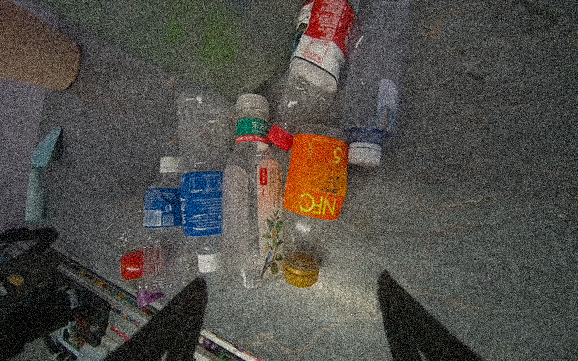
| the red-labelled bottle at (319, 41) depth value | 205 mm |
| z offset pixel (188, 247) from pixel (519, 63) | 72 mm |
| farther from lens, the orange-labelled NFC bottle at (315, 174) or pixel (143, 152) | pixel (143, 152) |
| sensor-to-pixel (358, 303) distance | 228 mm |
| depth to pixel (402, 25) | 192 mm |
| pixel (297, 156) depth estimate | 210 mm |
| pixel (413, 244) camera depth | 214 mm |
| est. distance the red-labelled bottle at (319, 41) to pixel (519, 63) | 194 mm |
